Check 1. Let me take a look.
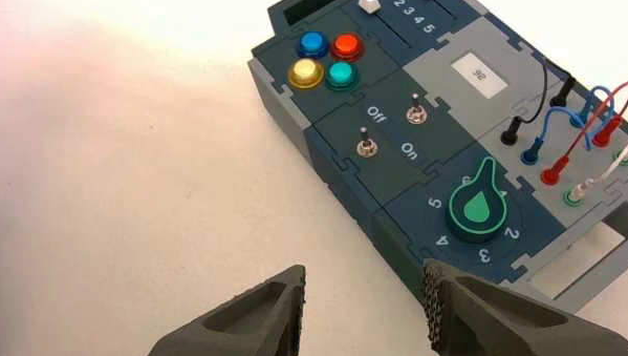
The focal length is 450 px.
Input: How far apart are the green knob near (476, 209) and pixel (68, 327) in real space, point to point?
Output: 398 millimetres
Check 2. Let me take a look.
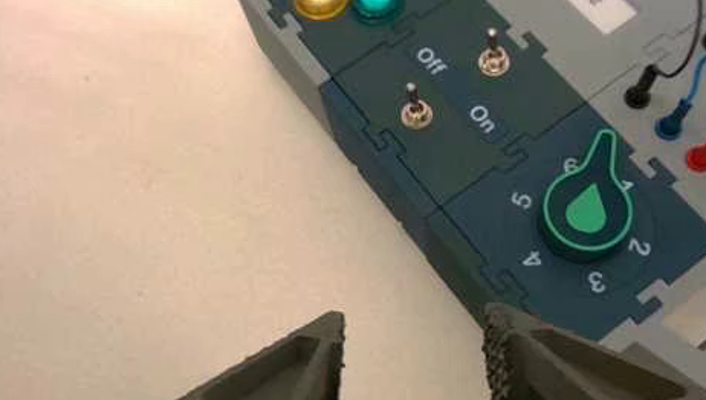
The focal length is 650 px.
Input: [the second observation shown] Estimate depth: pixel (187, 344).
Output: 419 millimetres
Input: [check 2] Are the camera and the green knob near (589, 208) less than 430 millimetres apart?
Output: yes
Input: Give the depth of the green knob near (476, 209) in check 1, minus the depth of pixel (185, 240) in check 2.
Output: -116 millimetres
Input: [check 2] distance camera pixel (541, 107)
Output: 347 millimetres
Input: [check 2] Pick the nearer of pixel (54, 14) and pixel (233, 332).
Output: pixel (233, 332)
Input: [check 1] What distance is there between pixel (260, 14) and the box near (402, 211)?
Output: 364 millimetres
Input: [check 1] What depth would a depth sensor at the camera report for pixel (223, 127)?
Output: 518 millimetres
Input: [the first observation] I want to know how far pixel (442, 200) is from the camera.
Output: 347 millimetres
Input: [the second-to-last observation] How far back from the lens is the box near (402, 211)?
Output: 348 millimetres
